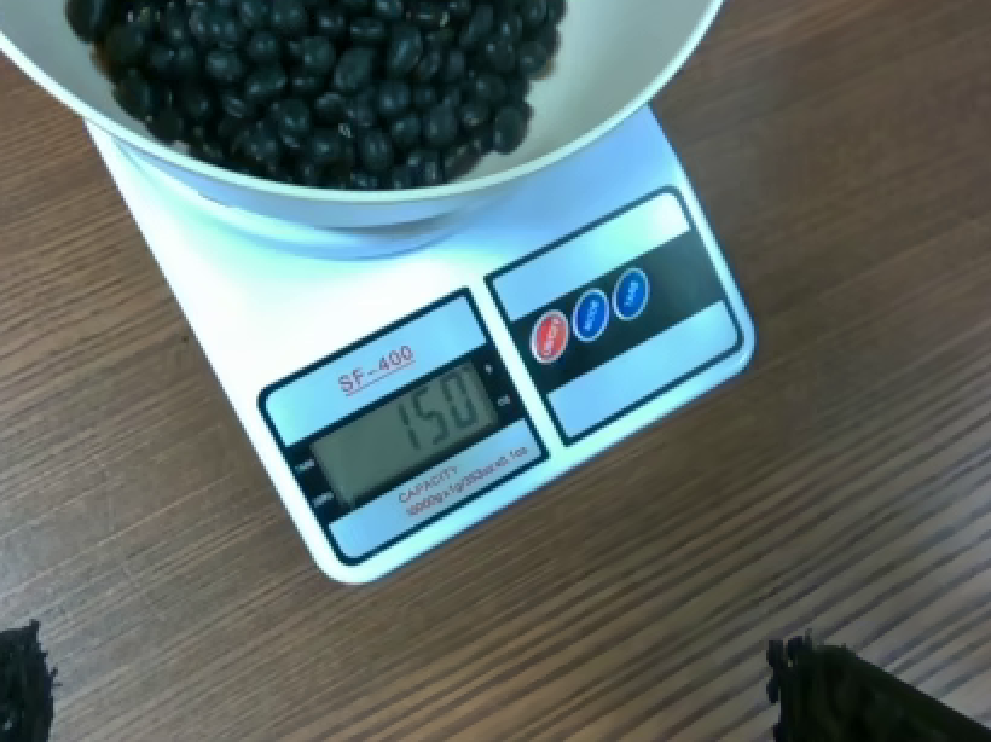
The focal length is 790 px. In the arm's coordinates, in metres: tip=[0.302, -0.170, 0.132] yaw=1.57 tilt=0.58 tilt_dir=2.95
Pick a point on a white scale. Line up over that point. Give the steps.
White scale: at (438, 371)
Spot straight below the gripper: (371, 570)
Offset right in the picture ≈ 0.018 m
Offset up in the picture ≈ 0.056 m
Picture right, in the arm's axes = (cos(yaw), sin(yaw)) = (cos(1.57), sin(1.57)) = (0.001, 1.000)
Picture up, in the arm's axes = (-sin(yaw), cos(yaw)) = (-1.000, 0.001)
Move = offset right · picture right + offset up · picture up = 0.018 · (0.001, 1.000) + 0.056 · (-1.000, 0.001) = (-0.056, 0.018) m
Goal = tip + move = (0.302, -0.170) + (-0.056, 0.018) = (0.246, -0.152) m
Length of the move = √((-0.056)² + 0.018²) = 0.059 m
Already lined up (within 0.02 m)? 0.059 ≥ 0.02, so no
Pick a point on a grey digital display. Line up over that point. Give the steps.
Grey digital display: at (433, 421)
Spot straight below the gripper: (371, 570)
Offset right in the picture ≈ 0.017 m
Offset up in the picture ≈ 0.042 m
Picture right, in the arm's axes = (cos(yaw), sin(yaw)) = (cos(1.57), sin(1.57)) = (0.001, 1.000)
Picture up, in the arm's axes = (-sin(yaw), cos(yaw)) = (-1.000, 0.001)
Move = offset right · picture right + offset up · picture up = 0.017 · (0.001, 1.000) + 0.042 · (-1.000, 0.001) = (-0.042, 0.017) m
Goal = tip + move = (0.302, -0.170) + (-0.042, 0.017) = (0.260, -0.153) m
Length of the move = √((-0.042)² + 0.017²) = 0.045 m
Already lined up (within 0.02 m)? 0.045 ≥ 0.02, so no
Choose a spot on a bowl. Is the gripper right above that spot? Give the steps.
Bowl: at (641, 3)
Spot straight below the gripper: (371, 570)
Offset right in the picture ≈ 0.058 m
Offset up in the picture ≈ 0.137 m
Picture right, in the arm's axes = (cos(yaw), sin(yaw)) = (cos(1.57), sin(1.57)) = (0.001, 1.000)
Picture up, in the arm's axes = (-sin(yaw), cos(yaw)) = (-1.000, 0.001)
Move = offset right · picture right + offset up · picture up = 0.058 · (0.001, 1.000) + 0.137 · (-1.000, 0.001) = (-0.137, 0.058) m
Goal = tip + move = (0.302, -0.170) + (-0.137, 0.058) = (0.165, -0.112) m
Length of the move = √((-0.137)² + 0.058²) = 0.149 m
Lined up (within 0.02 m)? 0.149 ≥ 0.02, so no
